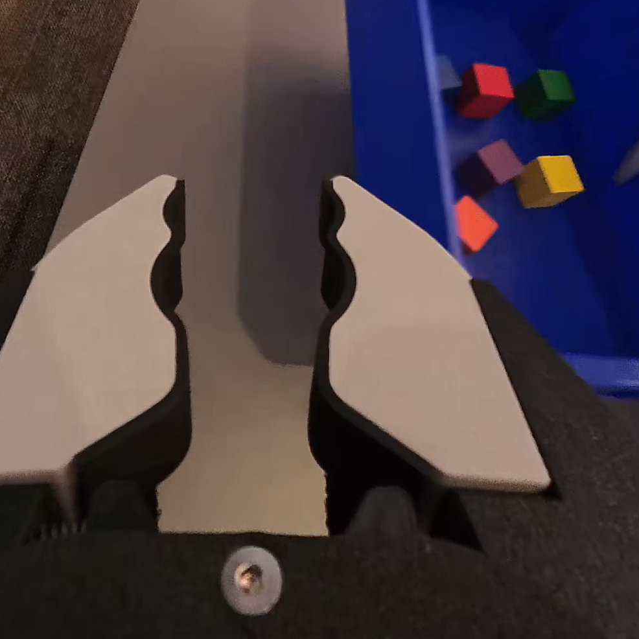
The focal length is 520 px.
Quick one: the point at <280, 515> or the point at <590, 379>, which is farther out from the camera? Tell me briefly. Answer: The point at <280, 515>.
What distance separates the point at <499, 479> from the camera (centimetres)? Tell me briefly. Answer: 7.1 cm.
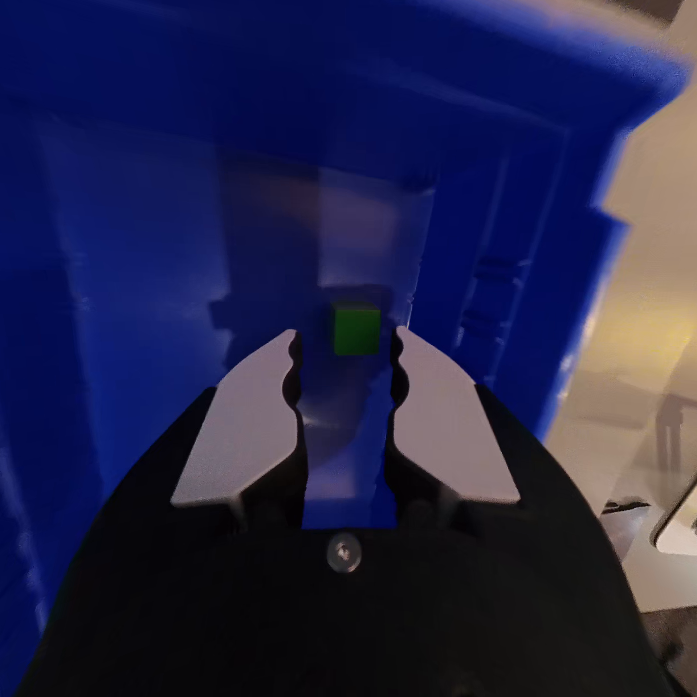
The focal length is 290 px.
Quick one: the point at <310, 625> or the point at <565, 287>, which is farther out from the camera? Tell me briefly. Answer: The point at <565, 287>.
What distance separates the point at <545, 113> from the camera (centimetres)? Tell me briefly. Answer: 8.7 cm.
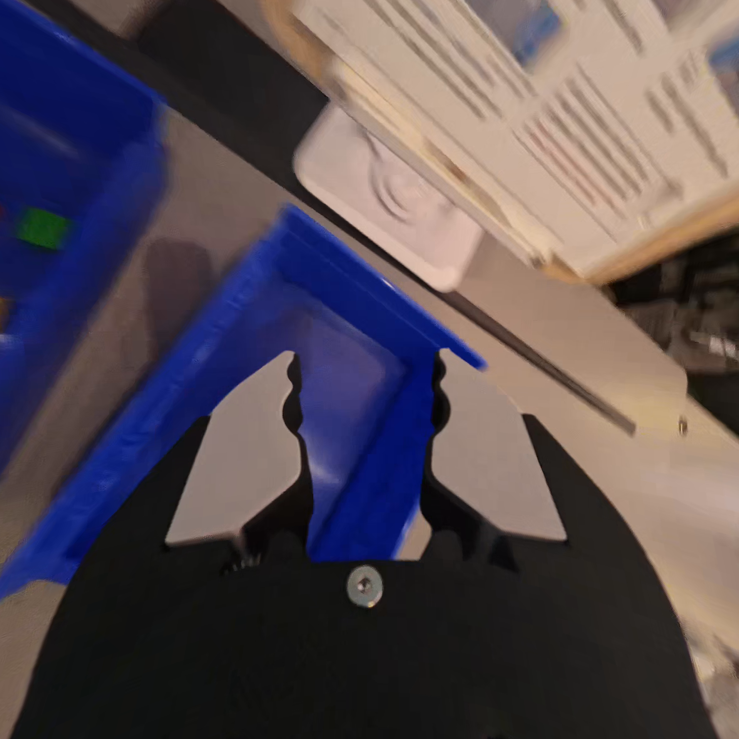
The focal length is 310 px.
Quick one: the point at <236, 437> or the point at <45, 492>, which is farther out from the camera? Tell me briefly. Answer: The point at <45, 492>.
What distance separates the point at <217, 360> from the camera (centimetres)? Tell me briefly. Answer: 28.7 cm.
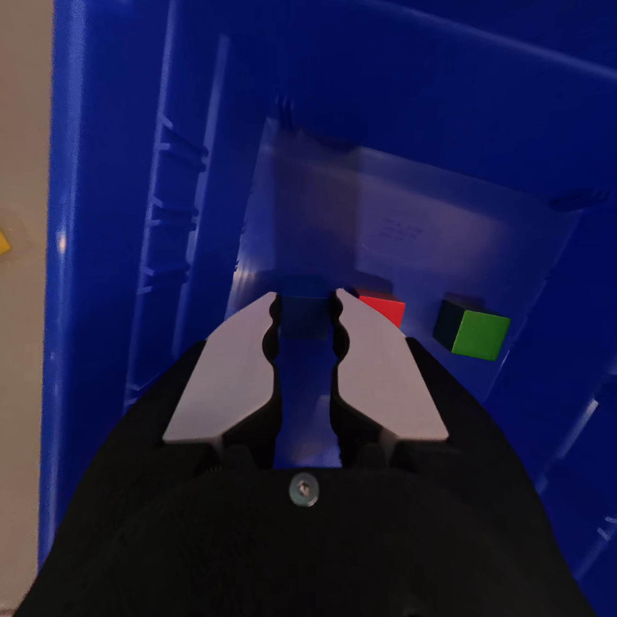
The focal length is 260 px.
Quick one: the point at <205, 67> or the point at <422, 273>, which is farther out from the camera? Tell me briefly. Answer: The point at <422, 273>.
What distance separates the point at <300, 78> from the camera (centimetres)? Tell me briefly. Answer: 10.4 cm.
